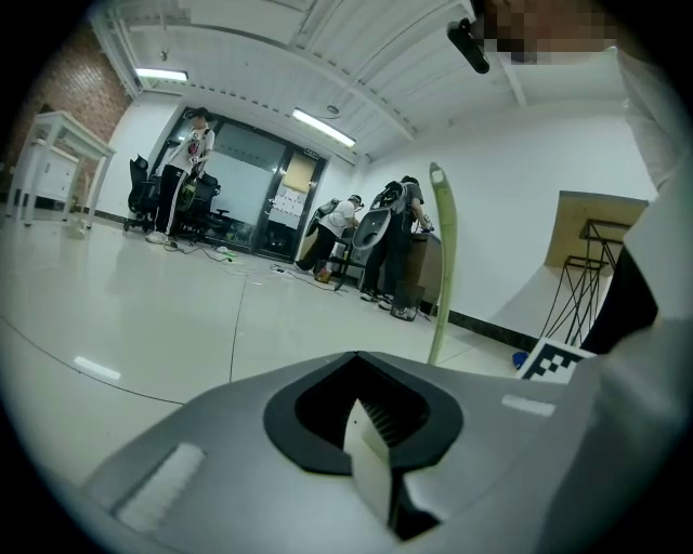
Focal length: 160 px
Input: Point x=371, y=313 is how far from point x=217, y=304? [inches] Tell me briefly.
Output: The distance is about 34 inches.
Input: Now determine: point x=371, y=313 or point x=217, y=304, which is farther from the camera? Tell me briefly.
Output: Point x=371, y=313 is further.
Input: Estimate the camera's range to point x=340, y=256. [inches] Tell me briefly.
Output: It's roughly 122 inches from the lens.
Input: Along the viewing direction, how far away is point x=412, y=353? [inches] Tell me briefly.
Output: Point x=412, y=353 sits about 22 inches away.
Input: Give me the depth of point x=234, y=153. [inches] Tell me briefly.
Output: 95 inches, roughly.
